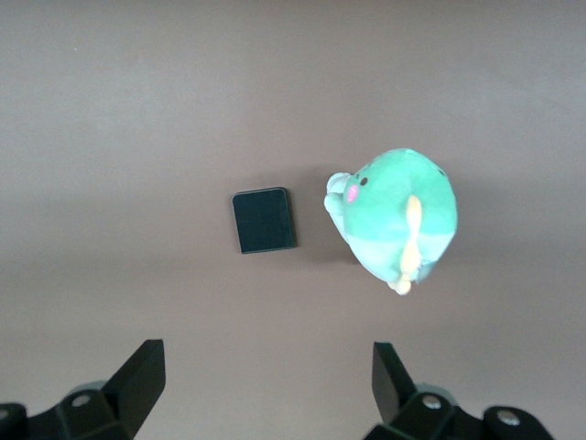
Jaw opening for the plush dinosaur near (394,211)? 10.5 cm
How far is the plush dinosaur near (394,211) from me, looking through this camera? 29.8 cm
